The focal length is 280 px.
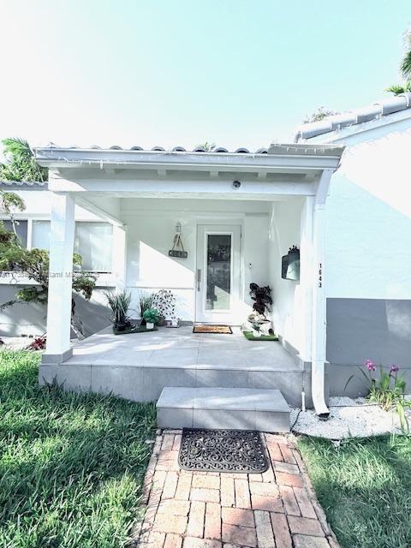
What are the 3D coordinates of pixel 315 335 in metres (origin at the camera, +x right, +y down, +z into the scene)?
(1.57, 0.87, 4.04)

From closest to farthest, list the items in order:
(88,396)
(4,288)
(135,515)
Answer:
(135,515), (88,396), (4,288)

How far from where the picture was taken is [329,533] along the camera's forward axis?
2139mm

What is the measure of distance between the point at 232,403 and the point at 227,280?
4.25 m

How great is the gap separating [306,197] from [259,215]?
3.26 m

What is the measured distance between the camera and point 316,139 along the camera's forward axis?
4898 millimetres

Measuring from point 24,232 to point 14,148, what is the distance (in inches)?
408

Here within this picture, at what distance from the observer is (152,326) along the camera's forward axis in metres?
6.83

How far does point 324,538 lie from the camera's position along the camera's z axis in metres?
2.10

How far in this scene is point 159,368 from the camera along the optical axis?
4137 mm

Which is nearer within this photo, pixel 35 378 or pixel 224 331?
pixel 35 378

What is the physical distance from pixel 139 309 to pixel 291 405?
4645 mm

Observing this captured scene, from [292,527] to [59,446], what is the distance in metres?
2.27

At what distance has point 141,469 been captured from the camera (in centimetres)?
273

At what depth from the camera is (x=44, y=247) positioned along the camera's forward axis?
7.57 metres

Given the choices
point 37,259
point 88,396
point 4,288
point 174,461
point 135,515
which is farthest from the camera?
point 4,288

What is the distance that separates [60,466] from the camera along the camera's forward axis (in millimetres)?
2590

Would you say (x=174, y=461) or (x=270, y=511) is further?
(x=174, y=461)

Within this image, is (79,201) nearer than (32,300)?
Yes

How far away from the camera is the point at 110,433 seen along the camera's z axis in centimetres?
316

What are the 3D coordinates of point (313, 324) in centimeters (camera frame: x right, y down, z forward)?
(154, 73, 405)

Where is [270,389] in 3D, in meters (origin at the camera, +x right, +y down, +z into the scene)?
(0.93, 1.66, 4.11)

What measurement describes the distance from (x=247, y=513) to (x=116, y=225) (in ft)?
21.9
